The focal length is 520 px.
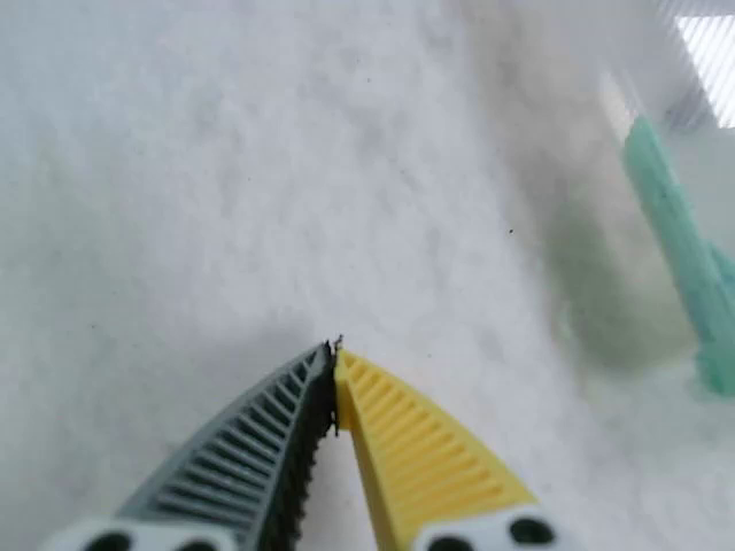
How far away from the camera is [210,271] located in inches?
6.35

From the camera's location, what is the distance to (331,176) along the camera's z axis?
0.523ft

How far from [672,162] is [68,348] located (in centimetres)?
18.4

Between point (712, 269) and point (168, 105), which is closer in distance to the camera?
point (712, 269)

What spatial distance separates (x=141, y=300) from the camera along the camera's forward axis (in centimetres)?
16.1

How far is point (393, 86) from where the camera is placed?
0.525ft

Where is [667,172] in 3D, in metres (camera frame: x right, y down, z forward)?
(0.077, -0.028, 0.134)

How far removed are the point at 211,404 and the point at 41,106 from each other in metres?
0.121

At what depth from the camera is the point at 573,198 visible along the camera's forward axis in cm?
14.4

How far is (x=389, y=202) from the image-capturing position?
0.508 ft

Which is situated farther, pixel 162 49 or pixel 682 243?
pixel 162 49

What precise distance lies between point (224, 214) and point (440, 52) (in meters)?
0.083

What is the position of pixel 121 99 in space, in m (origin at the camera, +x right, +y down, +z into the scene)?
(-0.085, -0.062, 0.177)

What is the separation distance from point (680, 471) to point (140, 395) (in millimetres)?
152

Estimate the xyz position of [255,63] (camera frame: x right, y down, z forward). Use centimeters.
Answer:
(-3.8, -7.1, 17.0)

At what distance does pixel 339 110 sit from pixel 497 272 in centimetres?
7.0

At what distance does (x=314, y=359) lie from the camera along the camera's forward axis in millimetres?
126

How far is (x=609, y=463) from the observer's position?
135 millimetres

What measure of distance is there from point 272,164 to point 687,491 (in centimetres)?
14.6

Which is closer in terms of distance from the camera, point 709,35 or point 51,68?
point 709,35

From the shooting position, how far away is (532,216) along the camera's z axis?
0.477 feet
